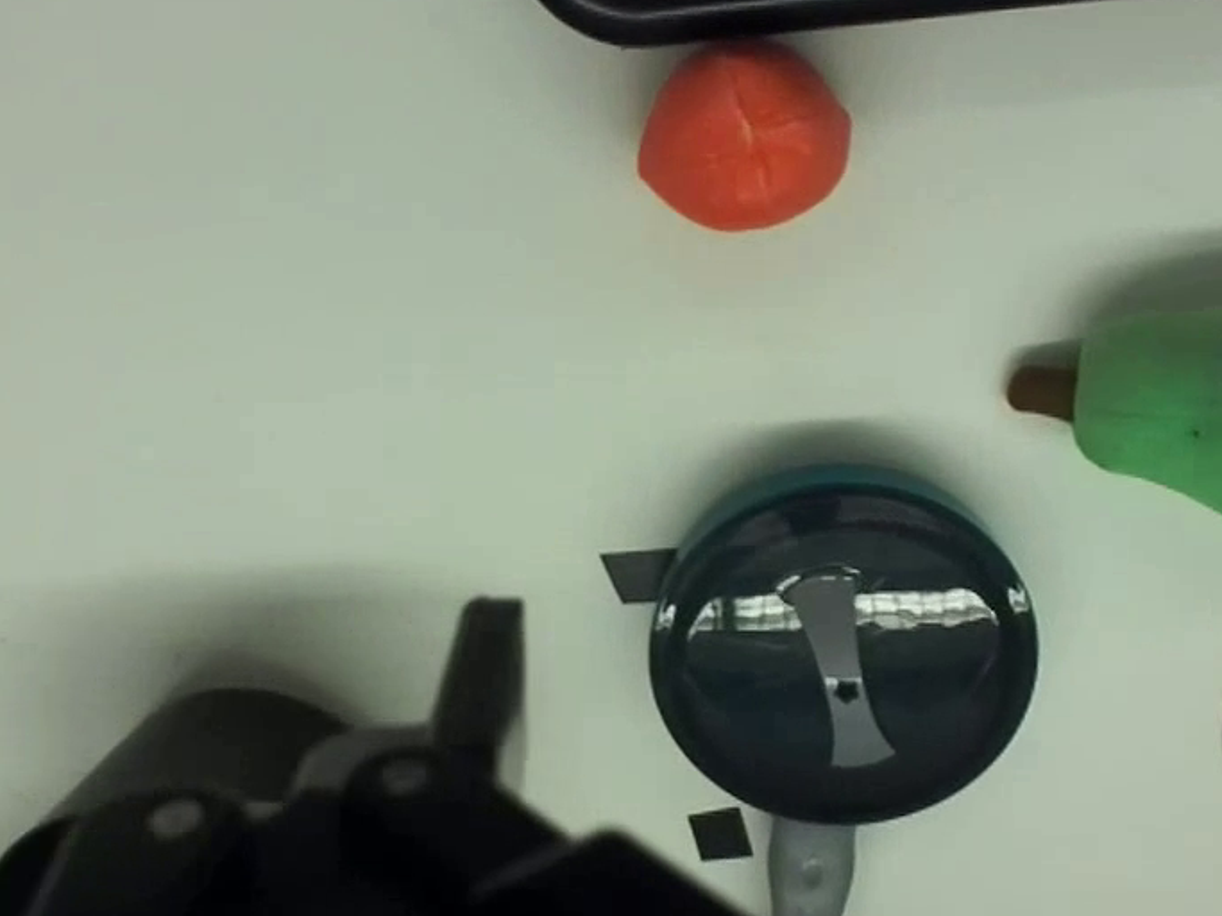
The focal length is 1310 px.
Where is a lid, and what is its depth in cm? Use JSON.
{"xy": [925, 723], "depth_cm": 38.6}
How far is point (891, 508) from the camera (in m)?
0.37
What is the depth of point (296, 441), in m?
0.40
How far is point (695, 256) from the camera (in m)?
0.37
